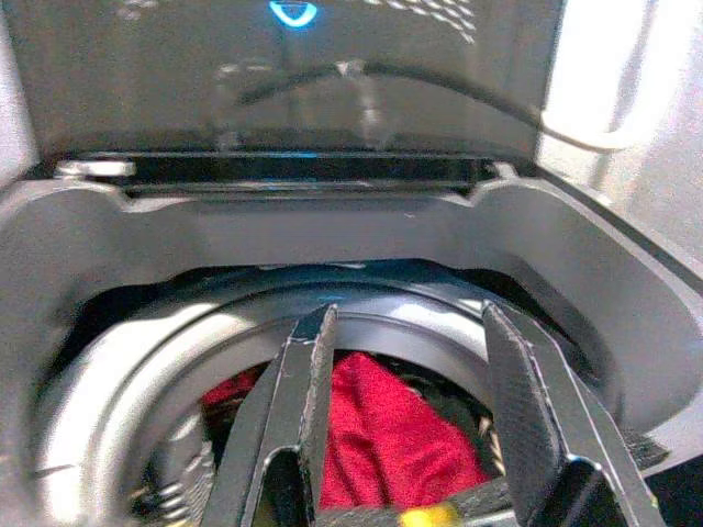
### How long would a straight line from the red garment @ column 379, row 434 to the point at column 544, row 94 be in cm? Digits only.
31.1

### How far into the scene is the point at column 210, row 286, counting from the camera in cm? Digits only.
40.3

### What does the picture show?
A two-fingered gripper is poised over an open top-loading washing machine with red and dark laundry in its drum.

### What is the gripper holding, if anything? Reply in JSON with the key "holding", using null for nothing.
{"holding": null}

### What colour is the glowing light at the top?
Bright blue

### Find the distance between the red garment @ column 379, row 434 and the camera. [cm] Digits only.
35.8

### Depth to the point at column 517, row 339, please. [cm] Digits only.
8.7

